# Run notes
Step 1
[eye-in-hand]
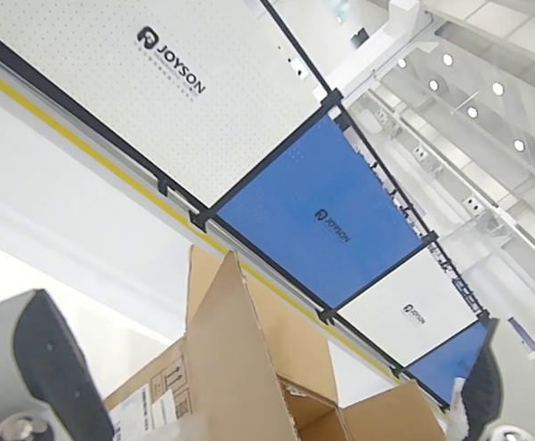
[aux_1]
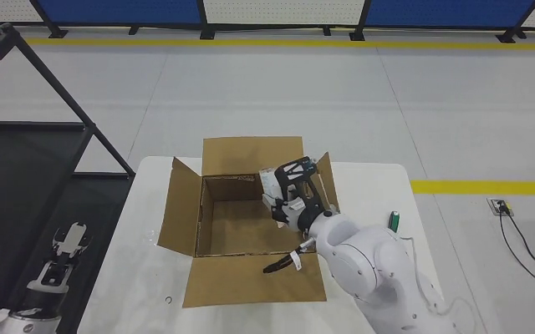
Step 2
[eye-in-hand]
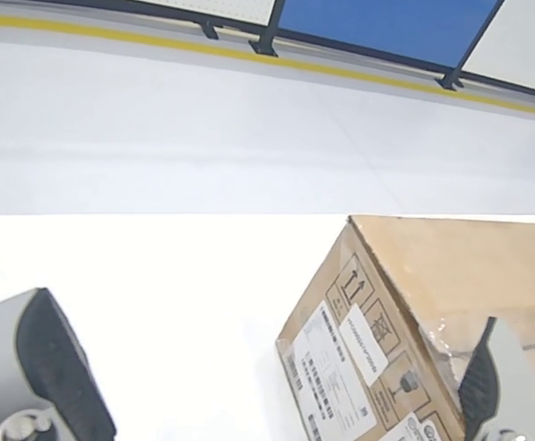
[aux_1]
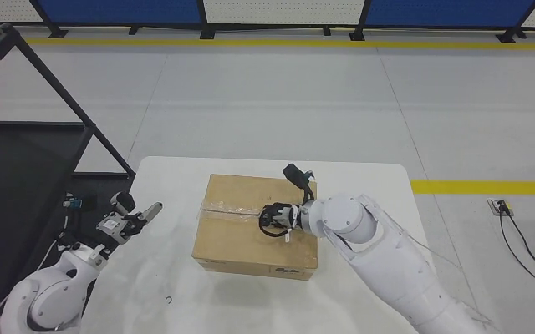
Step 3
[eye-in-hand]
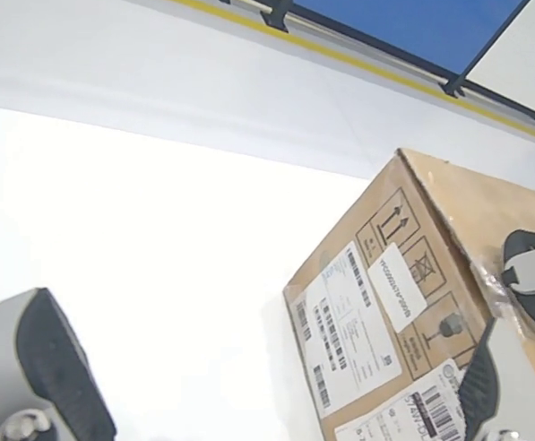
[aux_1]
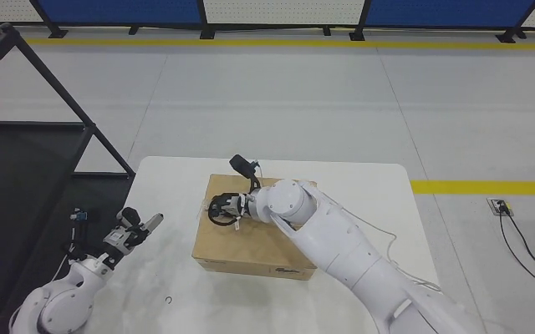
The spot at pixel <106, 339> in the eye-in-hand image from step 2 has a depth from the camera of 0.35 meters.
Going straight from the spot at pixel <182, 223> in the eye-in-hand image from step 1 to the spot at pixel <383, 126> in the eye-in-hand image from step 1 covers 6.77 meters.
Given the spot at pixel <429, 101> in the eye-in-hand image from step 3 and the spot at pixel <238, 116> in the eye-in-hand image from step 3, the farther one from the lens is the spot at pixel <429, 101> in the eye-in-hand image from step 3.
